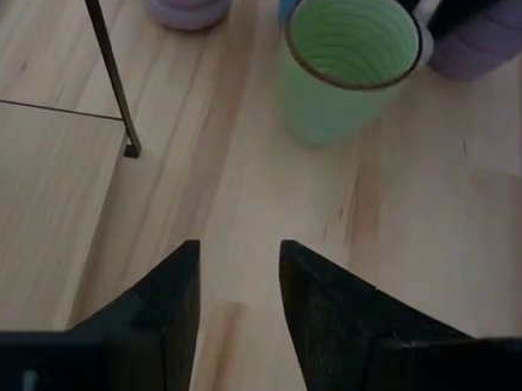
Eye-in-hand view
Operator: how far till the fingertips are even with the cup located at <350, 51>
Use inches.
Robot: 8.6in
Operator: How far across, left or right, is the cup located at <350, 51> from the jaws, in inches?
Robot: right by 3.8in
